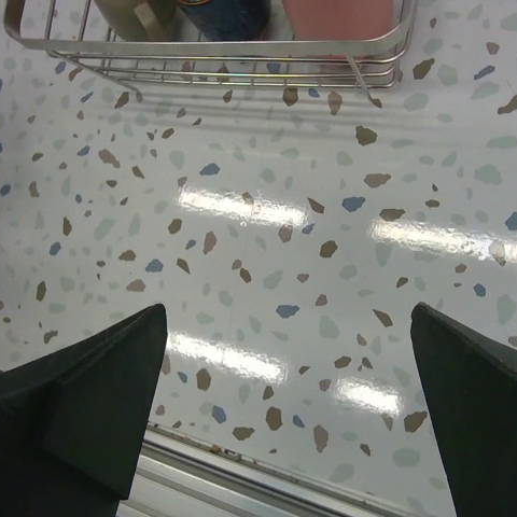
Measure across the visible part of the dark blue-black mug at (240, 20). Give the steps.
Actual span ≈ 6.3 cm
Opposite edges: (190, 20), (268, 20)
Span in the image = 268 - 190 = 78 px
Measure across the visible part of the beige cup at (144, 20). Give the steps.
Actual span ≈ 5.6 cm
Opposite edges: (106, 20), (172, 20)
Span in the image = 172 - 106 = 66 px
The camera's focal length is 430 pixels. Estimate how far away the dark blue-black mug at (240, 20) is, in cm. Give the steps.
Depth = focal length × actual span / span in the image = 430 × 6.3 / 78 = 34.7 cm
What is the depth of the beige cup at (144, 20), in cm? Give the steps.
Depth = focal length × actual span / span in the image = 430 × 5.6 / 66 = 36.5 cm
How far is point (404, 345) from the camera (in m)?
0.322
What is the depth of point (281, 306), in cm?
35.3
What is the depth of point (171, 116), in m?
0.402
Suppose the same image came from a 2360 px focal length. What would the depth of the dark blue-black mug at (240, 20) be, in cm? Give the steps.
Depth = focal length × actual span / span in the image = 2360 × 6.3 / 78 = 190.6 cm
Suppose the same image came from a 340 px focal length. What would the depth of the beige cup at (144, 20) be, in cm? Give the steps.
Depth = focal length × actual span / span in the image = 340 × 5.6 / 66 = 28.8 cm
